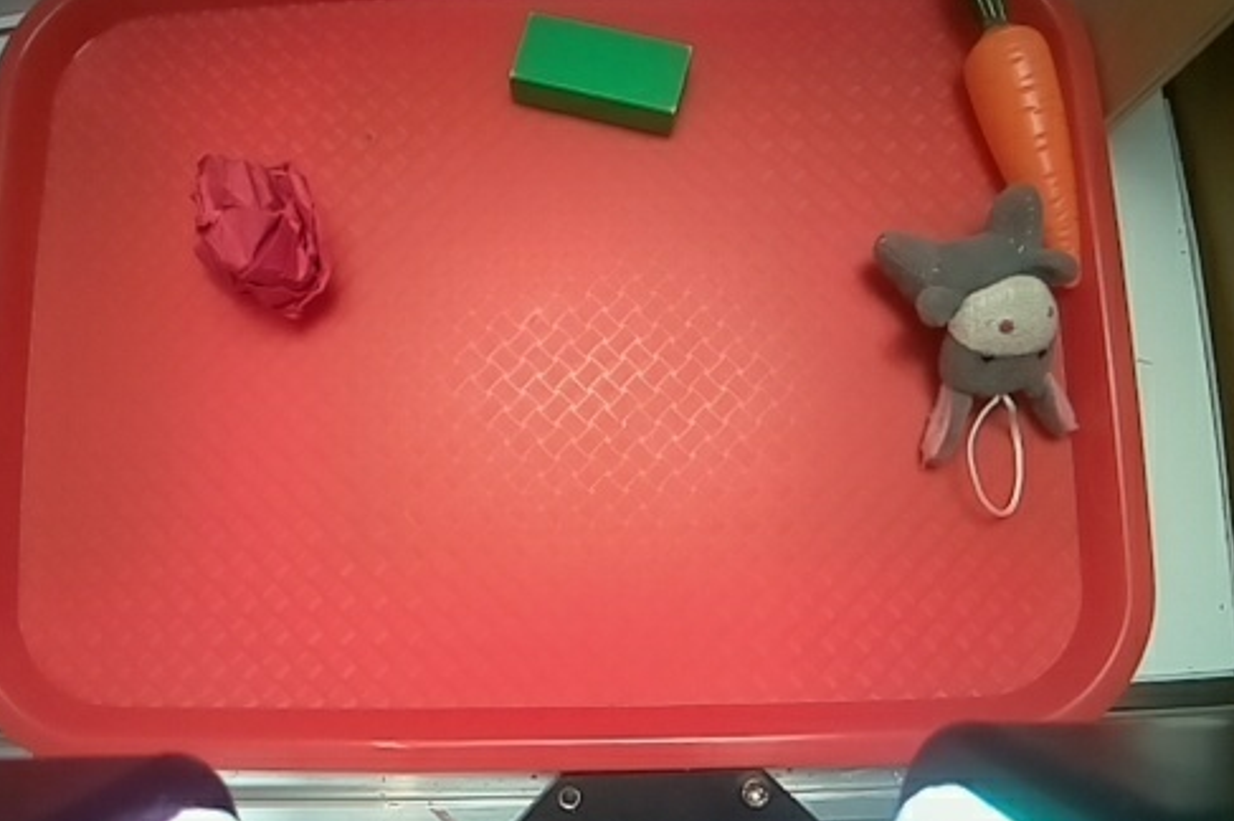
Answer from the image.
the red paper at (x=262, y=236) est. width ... 1.7 inches
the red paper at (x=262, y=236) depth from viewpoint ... 11.5 inches
